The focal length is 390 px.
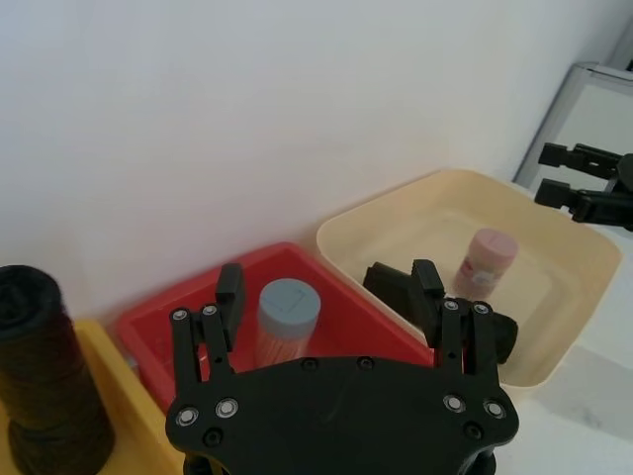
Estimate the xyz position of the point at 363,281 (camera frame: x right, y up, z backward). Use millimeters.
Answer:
(61, -55, -495)

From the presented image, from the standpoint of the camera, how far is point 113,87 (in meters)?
0.221

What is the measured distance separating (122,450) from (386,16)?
414 mm

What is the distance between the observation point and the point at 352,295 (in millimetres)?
358

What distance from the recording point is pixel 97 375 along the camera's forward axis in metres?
0.279

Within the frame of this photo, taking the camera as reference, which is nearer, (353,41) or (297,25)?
(297,25)

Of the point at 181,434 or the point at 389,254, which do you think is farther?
the point at 389,254

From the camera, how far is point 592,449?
0.351 metres

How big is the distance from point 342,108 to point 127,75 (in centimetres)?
20.3

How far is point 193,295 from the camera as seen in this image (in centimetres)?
33.1

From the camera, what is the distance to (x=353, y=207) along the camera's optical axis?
1.600ft

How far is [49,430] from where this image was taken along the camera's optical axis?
0.719 ft

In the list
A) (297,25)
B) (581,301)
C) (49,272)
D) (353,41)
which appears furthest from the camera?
(581,301)

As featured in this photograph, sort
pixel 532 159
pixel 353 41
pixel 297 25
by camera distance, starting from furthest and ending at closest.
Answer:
pixel 532 159 > pixel 353 41 > pixel 297 25

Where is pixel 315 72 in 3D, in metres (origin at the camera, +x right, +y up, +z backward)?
(0.000, 0.137, -0.323)

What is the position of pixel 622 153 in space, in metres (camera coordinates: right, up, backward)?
(0.589, 0.161, -0.738)

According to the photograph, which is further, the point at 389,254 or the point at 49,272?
the point at 389,254

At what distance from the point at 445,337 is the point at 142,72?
21.9 centimetres

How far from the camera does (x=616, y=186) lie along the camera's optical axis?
281mm

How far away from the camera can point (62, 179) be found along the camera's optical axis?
0.230 metres

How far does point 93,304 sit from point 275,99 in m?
0.210

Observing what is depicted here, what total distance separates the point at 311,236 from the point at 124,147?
243mm

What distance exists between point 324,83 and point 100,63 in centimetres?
18.3
